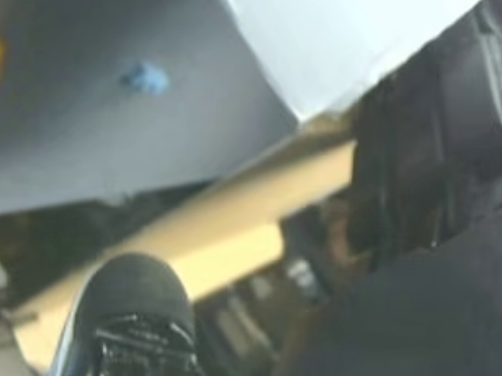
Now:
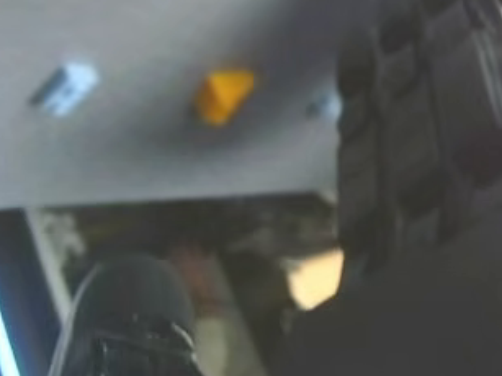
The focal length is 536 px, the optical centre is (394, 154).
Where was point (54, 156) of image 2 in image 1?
out of view
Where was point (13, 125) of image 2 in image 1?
out of view
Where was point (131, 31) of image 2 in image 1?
out of view
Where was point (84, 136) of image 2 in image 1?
out of view
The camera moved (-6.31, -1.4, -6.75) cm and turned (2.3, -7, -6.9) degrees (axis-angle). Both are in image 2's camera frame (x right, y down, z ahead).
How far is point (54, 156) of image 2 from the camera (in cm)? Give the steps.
Match in image 1: out of view, so can't triangulate
Estimated depth ≈ 34.8 cm
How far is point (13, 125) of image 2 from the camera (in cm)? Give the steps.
Match in image 1: out of view, so can't triangulate
Estimated depth ≈ 29.8 cm
